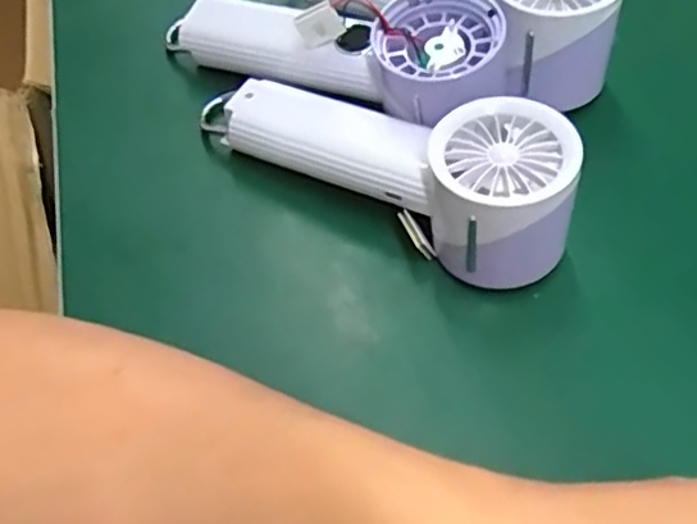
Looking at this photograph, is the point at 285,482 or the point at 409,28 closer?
the point at 285,482

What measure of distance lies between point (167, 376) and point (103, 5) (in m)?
0.356

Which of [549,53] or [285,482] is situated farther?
[549,53]

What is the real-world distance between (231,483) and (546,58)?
0.245m

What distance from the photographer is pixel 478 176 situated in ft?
0.983

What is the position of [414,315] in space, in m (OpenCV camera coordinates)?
(0.031, 0.025, 0.340)

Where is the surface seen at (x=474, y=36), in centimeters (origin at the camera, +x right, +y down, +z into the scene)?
(6.0, -10.8, 34.8)

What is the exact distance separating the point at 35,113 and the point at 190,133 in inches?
4.63

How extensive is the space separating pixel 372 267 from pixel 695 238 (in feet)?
0.517

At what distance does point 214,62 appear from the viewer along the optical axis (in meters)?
0.408

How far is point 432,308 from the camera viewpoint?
1.112 ft

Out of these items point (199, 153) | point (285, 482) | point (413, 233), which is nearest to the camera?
point (285, 482)

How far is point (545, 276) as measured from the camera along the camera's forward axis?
1.105 feet

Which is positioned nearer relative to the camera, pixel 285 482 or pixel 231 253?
pixel 285 482

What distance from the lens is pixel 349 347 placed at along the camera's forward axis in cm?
34.0

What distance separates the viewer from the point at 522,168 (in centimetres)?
30.3

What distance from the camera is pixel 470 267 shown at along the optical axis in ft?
1.063

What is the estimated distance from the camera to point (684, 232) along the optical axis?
0.352 metres

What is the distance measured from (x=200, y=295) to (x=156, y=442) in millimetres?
125

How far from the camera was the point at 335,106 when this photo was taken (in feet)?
1.175

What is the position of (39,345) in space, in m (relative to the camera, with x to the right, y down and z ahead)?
(-0.108, 0.029, 0.261)

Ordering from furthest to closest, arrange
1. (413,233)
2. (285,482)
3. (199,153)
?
(199,153) > (413,233) > (285,482)

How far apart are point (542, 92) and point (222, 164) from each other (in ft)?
0.550
